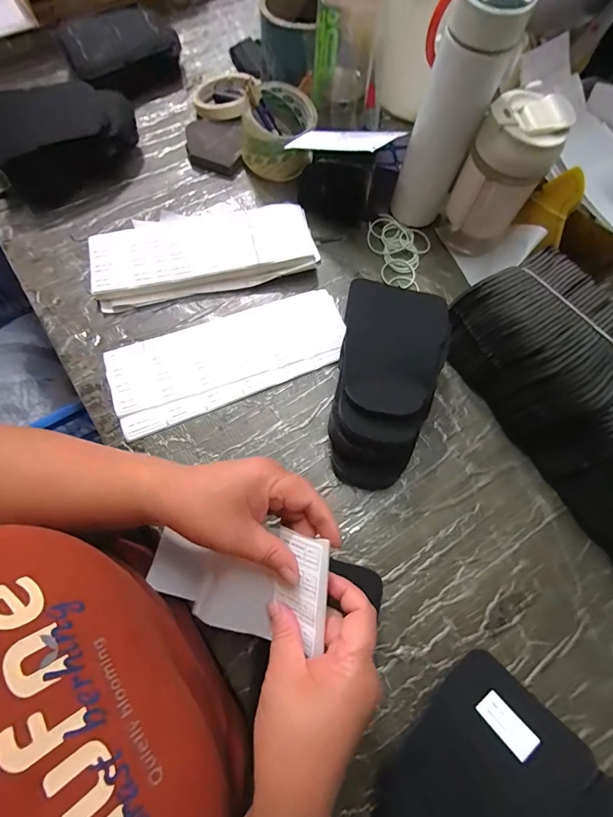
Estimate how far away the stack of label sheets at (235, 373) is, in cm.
44.8
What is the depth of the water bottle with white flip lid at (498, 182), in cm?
44.7
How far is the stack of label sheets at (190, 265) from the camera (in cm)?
48.3
